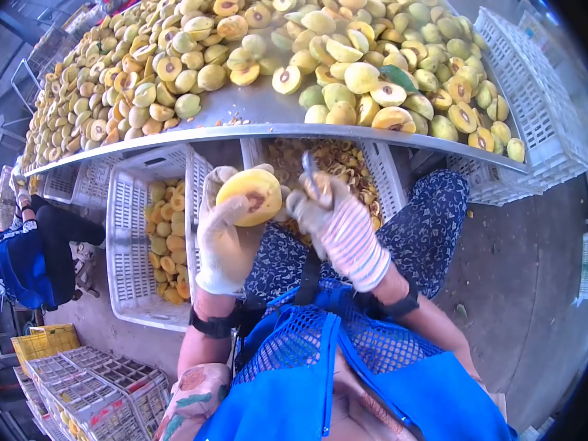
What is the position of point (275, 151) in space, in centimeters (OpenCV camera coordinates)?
(-6.6, -24.8, 78.1)

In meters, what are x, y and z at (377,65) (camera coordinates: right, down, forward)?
(0.181, -0.318, 0.363)

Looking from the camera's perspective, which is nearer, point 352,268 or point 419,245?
point 352,268

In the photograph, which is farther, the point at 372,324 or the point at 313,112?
the point at 313,112

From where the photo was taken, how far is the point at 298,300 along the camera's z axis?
35.3 cm

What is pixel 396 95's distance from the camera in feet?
1.02

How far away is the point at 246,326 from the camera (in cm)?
30.1

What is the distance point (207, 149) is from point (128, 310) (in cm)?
70.7

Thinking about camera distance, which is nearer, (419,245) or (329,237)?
(329,237)

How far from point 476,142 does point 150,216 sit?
1005 millimetres

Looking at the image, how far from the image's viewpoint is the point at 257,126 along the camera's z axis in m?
0.36

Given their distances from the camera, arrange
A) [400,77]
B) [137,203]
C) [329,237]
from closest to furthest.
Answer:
[329,237] < [400,77] < [137,203]

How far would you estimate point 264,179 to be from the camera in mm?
223

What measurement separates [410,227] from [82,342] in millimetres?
1743

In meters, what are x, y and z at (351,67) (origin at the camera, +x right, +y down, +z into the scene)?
(0.105, -0.261, 0.313)

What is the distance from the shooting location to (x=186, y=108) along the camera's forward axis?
16.46 inches

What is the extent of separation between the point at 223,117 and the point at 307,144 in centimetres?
41.8

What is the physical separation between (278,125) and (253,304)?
281 mm

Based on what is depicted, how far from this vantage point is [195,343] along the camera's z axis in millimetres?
250

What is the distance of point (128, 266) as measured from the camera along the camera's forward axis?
620mm

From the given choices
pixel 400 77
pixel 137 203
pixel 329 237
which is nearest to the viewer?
pixel 329 237

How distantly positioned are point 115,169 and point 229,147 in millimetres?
455

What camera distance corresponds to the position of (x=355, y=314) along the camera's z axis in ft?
0.81
